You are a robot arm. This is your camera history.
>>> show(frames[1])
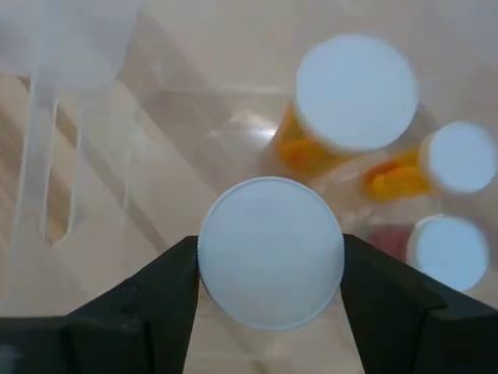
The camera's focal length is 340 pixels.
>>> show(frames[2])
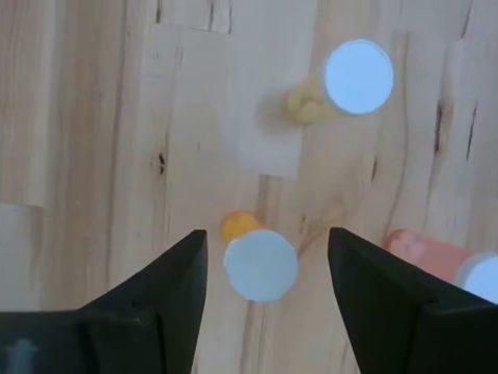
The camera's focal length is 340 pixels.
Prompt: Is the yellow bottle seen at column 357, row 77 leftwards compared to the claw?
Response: nope

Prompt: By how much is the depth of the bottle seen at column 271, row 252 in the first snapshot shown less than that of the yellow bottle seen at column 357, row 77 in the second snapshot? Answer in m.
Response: 0.028

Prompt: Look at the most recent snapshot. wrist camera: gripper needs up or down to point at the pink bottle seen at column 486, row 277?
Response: down

